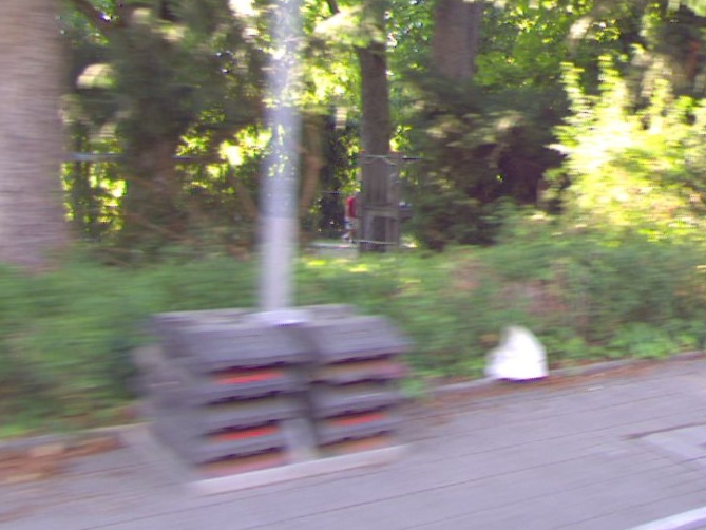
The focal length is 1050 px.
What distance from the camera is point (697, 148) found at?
7850 mm

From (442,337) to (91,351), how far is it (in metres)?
1.89

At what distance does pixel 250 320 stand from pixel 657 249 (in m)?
4.11

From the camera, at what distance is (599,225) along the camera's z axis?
8.03 meters

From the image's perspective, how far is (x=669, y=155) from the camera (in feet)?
26.5

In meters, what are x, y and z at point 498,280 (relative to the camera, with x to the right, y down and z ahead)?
(0.83, 0.09, 6.02)

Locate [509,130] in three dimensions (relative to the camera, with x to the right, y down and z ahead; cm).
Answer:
(166, -138, 1113)

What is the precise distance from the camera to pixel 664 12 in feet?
30.3

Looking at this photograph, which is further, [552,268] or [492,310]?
[552,268]

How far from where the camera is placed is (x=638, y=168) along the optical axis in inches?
325

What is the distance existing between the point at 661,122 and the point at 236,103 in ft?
13.1

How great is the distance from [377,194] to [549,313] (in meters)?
12.2

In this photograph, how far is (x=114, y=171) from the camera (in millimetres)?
11290

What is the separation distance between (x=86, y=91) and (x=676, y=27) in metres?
6.30

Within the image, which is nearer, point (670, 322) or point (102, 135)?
point (670, 322)

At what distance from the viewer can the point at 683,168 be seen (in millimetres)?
7991

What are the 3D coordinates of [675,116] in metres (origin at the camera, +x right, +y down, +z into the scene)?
(2.93, -1.30, 9.19)

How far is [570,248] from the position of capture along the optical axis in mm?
7643

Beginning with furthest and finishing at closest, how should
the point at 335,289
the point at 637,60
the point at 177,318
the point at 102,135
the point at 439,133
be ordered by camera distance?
the point at 439,133
the point at 102,135
the point at 637,60
the point at 335,289
the point at 177,318

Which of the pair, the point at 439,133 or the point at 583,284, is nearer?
the point at 583,284

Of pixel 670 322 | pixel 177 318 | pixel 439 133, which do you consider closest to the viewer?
pixel 177 318

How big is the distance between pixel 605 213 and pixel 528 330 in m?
2.22

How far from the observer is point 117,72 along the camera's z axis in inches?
383
